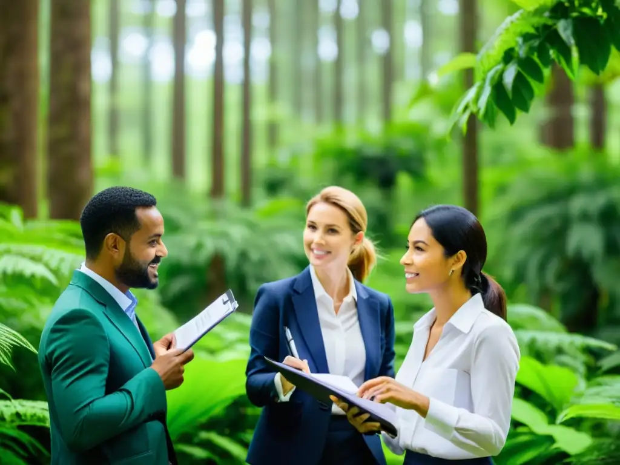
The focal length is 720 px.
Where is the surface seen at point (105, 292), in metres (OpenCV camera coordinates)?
(-0.68, 0.20, 2.38)

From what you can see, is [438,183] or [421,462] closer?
[421,462]

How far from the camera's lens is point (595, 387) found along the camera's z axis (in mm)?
4301

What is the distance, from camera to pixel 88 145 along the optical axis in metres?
7.00

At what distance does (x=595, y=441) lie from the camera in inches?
160

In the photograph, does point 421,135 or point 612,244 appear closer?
point 612,244

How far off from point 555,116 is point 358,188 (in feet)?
13.1

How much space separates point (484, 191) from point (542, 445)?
734 centimetres

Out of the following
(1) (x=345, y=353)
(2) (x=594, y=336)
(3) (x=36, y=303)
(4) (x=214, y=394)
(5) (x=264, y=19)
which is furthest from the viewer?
(5) (x=264, y=19)

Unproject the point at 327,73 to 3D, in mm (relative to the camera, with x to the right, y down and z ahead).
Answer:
(800, -7117, 32281)

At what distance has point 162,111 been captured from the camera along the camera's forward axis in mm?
31500

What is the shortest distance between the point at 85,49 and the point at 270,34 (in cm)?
1734

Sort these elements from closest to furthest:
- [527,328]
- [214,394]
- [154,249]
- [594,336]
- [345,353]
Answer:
[154,249]
[345,353]
[214,394]
[527,328]
[594,336]

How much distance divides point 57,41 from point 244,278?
4.23 metres

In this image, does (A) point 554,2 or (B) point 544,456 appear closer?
(A) point 554,2

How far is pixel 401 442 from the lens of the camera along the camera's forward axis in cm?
266

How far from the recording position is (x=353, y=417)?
2559 millimetres

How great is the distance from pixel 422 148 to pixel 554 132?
320cm

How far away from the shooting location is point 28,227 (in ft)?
19.5

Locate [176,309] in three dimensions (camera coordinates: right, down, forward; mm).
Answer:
(-1869, 1081, 10094)

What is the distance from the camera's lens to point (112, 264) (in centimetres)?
240

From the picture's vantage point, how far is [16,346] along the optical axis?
4418 millimetres

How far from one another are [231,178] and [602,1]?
2462 centimetres
